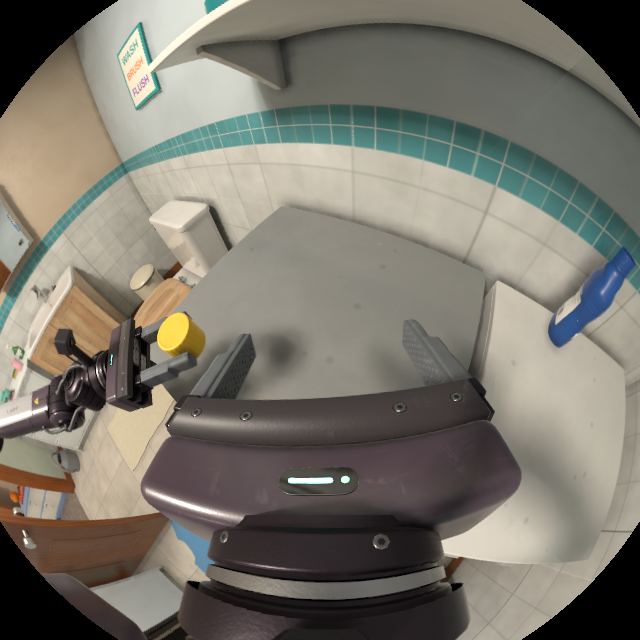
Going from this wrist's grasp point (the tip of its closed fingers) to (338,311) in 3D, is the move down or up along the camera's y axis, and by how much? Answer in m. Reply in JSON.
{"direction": "up", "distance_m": 0.029}

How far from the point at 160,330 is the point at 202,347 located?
0.182ft

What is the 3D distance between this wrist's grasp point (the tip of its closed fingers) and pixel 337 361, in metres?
0.21

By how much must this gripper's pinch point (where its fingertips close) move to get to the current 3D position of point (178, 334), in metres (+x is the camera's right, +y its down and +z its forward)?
(-0.157, 0.002, 0.049)

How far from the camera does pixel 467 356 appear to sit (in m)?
0.34

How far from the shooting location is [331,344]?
37.8 centimetres

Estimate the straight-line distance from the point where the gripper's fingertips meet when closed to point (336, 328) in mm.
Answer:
231

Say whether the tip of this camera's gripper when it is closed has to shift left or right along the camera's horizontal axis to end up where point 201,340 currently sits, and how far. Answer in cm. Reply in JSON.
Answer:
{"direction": "left", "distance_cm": 14.2}

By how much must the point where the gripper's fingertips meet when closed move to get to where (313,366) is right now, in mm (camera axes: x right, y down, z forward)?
(-16, 61, 198)

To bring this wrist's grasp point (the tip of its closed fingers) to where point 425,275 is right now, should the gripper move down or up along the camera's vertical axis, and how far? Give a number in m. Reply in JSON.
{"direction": "up", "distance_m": 0.107}

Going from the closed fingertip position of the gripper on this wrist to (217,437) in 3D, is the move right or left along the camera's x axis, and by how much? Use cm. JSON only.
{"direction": "left", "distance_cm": 3.7}

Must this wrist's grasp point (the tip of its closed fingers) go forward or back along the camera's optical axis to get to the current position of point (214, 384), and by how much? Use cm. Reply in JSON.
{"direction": "back", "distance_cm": 5.6}

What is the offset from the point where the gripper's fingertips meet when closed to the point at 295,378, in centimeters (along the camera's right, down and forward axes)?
(-4.4, 7.9, 19.0)

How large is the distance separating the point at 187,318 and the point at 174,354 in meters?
0.04

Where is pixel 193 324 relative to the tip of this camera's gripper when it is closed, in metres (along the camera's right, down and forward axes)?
(-0.147, -0.009, 0.065)

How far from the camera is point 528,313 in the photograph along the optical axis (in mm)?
358

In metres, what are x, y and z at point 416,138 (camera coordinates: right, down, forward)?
(0.179, -0.336, 0.300)

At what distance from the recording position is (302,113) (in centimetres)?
35.7

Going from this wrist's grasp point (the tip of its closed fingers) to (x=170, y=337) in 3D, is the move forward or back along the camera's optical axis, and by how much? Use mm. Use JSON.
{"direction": "forward", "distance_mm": 48}

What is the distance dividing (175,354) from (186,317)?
0.04m
